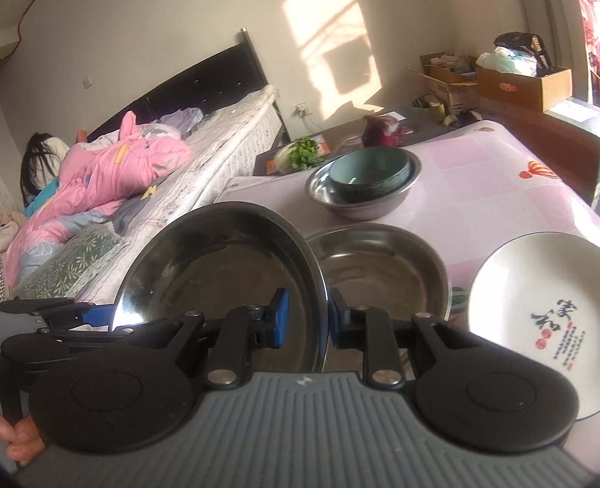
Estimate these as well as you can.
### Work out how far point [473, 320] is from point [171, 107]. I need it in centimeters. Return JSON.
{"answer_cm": 215.9}

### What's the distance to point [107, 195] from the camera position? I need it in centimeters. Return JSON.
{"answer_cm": 73.8}

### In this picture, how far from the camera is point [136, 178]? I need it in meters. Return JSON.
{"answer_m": 0.752}

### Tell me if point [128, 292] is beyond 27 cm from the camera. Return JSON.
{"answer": false}

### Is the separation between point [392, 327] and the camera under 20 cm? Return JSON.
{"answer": true}

